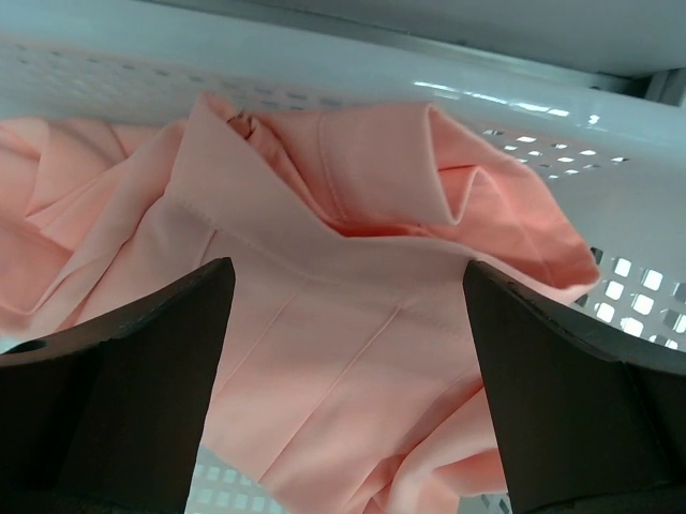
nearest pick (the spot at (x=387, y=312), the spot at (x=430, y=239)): The spot at (x=430, y=239)
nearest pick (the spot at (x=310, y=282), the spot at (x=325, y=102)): The spot at (x=325, y=102)
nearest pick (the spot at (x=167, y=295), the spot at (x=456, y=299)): The spot at (x=167, y=295)
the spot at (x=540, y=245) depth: 18.1 centimeters
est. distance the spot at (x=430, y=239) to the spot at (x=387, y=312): 4.2 centimeters
